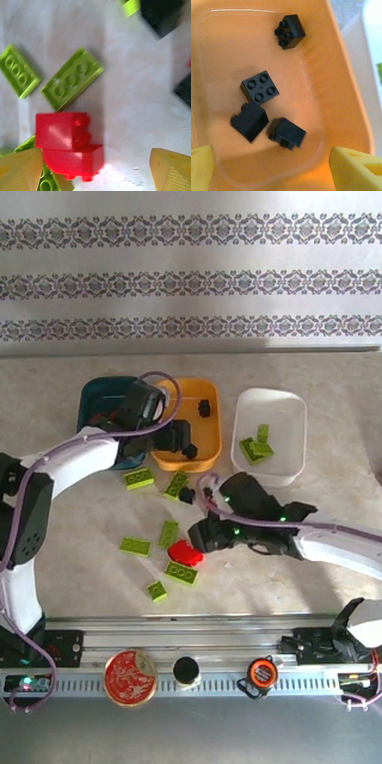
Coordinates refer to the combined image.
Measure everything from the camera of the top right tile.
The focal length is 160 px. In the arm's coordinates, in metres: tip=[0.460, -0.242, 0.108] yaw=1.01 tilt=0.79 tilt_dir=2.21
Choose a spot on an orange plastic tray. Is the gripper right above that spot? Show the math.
Orange plastic tray: at (225, 47)
Going straight down, the gripper lands at: (244, 147)
Offset right in the image ~ -0.030 m
Offset up in the image ~ 0.115 m
Image right, in the arm's axes = (cos(yaw), sin(yaw)) = (cos(1.01), sin(1.01)) = (0.532, 0.847)
Image up, in the arm's axes = (-sin(yaw), cos(yaw)) = (-0.847, 0.532)
Move = offset right * image right + offset up * image up = -0.030 * (0.532, 0.847) + 0.115 * (-0.847, 0.532) = (-0.113, 0.036) m
Goal = tip + move = (0.460, -0.242) + (-0.113, 0.036) = (0.347, -0.206) m
Length of the move = sqrt((-0.113)**2 + 0.036**2) = 0.119 m
Lined up (within 0.02 m)? 0.119 >= 0.02, so no
